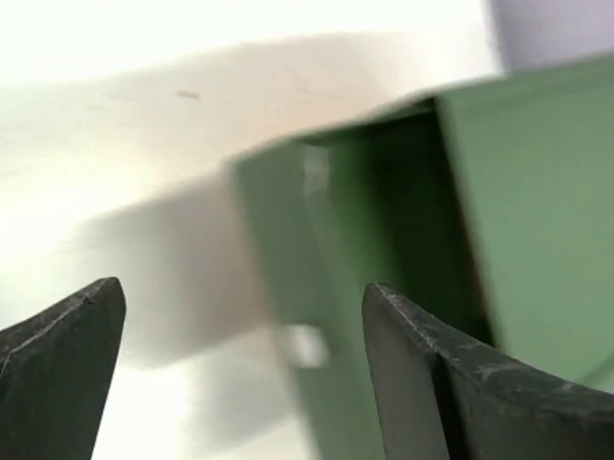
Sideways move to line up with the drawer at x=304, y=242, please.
Right by 2.4 cm.
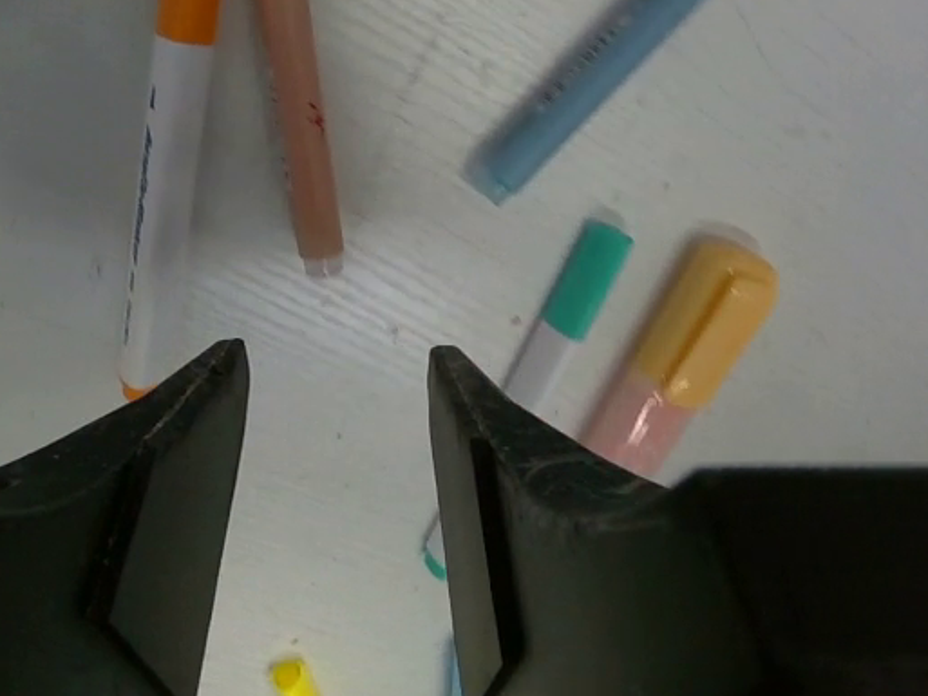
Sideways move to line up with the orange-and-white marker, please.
Left by 3.9 cm.
